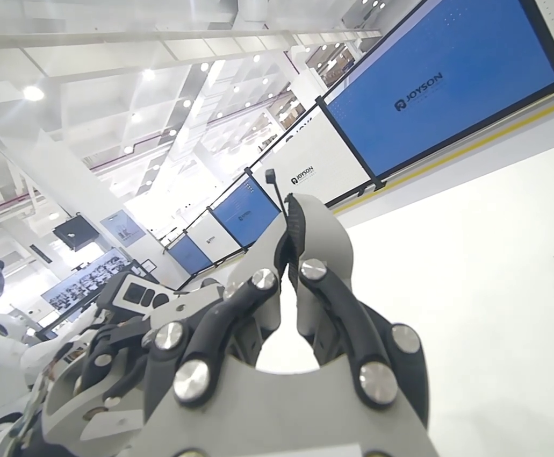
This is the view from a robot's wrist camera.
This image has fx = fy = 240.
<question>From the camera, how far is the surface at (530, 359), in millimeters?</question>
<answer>167 millimeters</answer>
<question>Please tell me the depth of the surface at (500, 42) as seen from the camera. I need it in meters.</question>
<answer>1.288 meters</answer>
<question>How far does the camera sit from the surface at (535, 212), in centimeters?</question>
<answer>24.6 centimeters</answer>
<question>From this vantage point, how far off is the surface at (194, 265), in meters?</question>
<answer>4.652 meters</answer>
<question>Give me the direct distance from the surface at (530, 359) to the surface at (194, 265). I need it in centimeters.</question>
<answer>481.6 centimeters</answer>
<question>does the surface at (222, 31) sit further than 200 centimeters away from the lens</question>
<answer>yes</answer>
